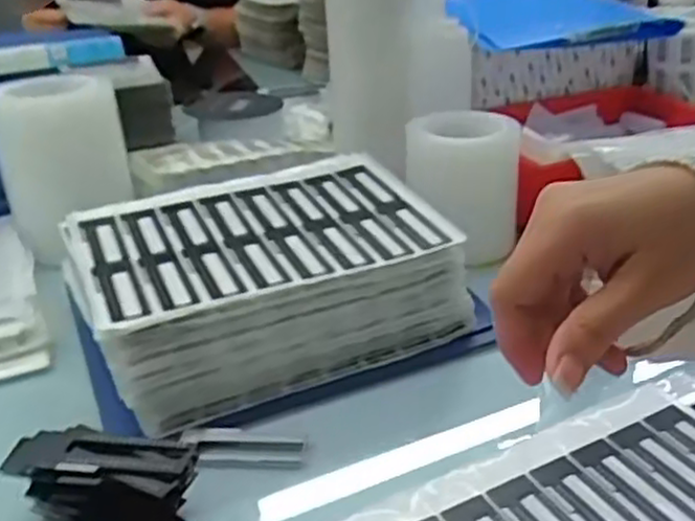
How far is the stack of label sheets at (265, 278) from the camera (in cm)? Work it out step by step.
Edge pixels: (101, 353), (466, 236)
Physical span: about 31.9 cm
Apparent span = sqrt((466 - 101)^2 + (353 - 236)^2) = 383 px
Focal length: about 780 px
Depth = focal length * physical span / apparent span = 780 * 31.9 / 383 = 65.0 cm
